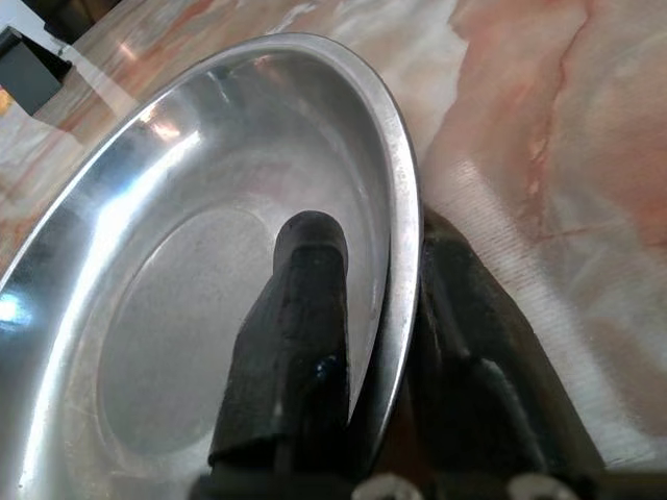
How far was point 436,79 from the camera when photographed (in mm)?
152

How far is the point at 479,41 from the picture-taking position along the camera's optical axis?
15.3 centimetres

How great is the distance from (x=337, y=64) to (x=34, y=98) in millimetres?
599

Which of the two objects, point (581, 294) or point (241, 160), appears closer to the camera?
point (581, 294)

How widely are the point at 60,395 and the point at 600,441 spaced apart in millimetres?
184

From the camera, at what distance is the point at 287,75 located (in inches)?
5.73

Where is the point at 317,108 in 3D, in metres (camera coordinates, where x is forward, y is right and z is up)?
(0.143, -0.005, 0.047)

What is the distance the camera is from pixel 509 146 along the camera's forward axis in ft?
0.39

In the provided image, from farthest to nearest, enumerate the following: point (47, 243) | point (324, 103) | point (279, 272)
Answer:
point (47, 243) → point (324, 103) → point (279, 272)

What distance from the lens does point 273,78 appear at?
0.495 ft

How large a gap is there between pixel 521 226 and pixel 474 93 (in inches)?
2.28

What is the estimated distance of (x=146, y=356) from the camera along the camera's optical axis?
15.2cm

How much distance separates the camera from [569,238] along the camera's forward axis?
0.10m

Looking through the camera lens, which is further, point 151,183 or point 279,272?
point 151,183

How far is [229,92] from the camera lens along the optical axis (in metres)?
0.17

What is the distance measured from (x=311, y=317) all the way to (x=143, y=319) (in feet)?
0.42

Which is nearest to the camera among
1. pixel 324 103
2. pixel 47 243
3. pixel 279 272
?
pixel 279 272

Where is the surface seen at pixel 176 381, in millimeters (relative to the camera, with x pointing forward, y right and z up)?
(137, -51, -44)

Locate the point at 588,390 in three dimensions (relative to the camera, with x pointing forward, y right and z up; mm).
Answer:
(79, 48, -27)

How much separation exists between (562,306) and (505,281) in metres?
0.01

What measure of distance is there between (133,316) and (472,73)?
0.16m

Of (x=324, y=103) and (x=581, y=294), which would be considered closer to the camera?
(x=581, y=294)

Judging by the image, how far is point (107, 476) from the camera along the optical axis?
13.3cm
